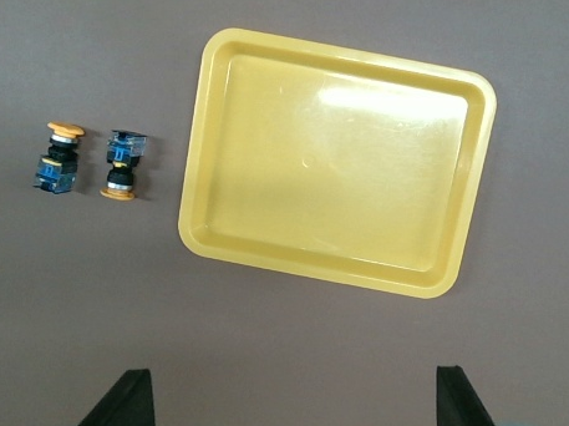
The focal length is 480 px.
The scene depth at the yellow tray at (193, 212) is 0.578 m.
The distance between the lens and the yellow buttons at (59, 157) is 0.582 m.
By my estimate, the spot at pixel (442, 232) is 0.564 m from the camera.
The camera is separated from the spot at pixel (221, 308) by 0.616 m.
By my estimate, the spot at pixel (399, 366) is 0.597 m from the camera.
